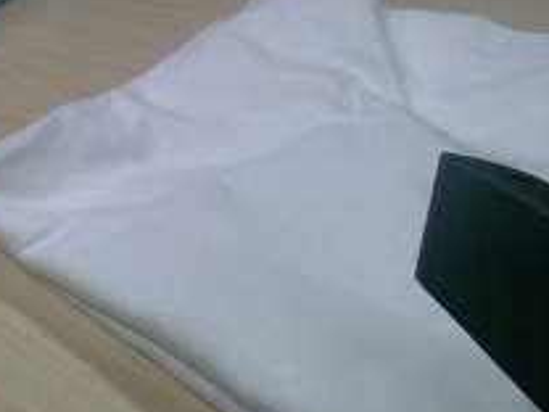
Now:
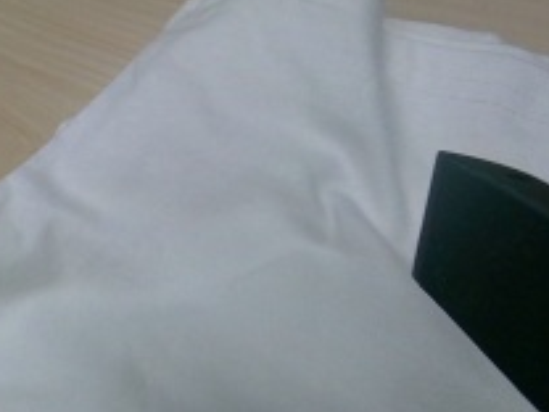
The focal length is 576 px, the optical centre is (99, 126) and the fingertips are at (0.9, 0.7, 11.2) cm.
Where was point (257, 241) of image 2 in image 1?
[303, 119]
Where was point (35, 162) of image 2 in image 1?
[130, 87]
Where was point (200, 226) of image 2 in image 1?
[260, 115]
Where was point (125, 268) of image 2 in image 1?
[202, 142]
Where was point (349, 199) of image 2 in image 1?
[370, 91]
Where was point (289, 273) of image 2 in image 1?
[326, 133]
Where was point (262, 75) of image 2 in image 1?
[299, 31]
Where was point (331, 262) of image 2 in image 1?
[359, 124]
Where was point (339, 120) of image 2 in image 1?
[357, 51]
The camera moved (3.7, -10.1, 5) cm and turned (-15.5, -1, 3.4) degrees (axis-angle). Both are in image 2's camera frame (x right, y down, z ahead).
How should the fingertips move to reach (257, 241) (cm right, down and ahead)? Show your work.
In image 1: (303, 119)
Lens distortion: small
Without the rotation = (303, 119) rotated by (15.5, 1, -3.4) degrees = (318, -55)
Shift in y = -55 - 241 = -296 px
Pixels from centre = -55 - 126 = -181 px
Depth = (focal length * move down - pixels from centre * move ahead) / shift = (576 * (-10.1) - (-181) * 5) / (-296) = (-5817.6 - (-905)) / (-296) = -4912.6 / (-296) = 16.6 cm
Right of the camera = (x - centre x) * depth / focal length = (257 - 99) * 16.6 / 576 = 4.6 cm
Down from the camera = (y - centre y) * depth / focal length = (241 - 126) * 16.6 / 576 = 3.3 cm
Offset = (right, down, depth) - fingertips = (4.6, 3.3, 16.6) - (0.9, 0.7, 11.2) = (3.7, 2.6, 5.4) cm
Is that point where the fingertips would close? no
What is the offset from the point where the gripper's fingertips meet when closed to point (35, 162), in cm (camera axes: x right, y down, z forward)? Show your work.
In image 1: (130, 87)
Lens distortion: small
Without the rotation = (130, 87) rotated by (15.5, 1, -3.4) degrees = (135, -79)
Shift in y = -79 - 162 = -241 px
Pixels from centre = -79 - 126 = -205 px
Depth = (focal length * move down - pixels from centre * move ahead) / shift = (576 * (-10.1) - (-205) * 5) / (-241) = (-5817.6 - (-1025)) / (-241) = -4792.6 / (-241) = 19.9 cm
Right of the camera = (x - centre x) * depth / focal length = (35 - 99) * 19.9 / 576 = -2.2 cm
Down from the camera = (y - centre y) * depth / focal length = (162 - 126) * 19.9 / 576 = 1.2 cm
Offset = (right, down, depth) - fingertips = (-2.2, 1.2, 19.9) - (0.9, 0.7, 11.2) = (-3.1, 0.5, 8.7) cm
Is that point where the fingertips would close? no
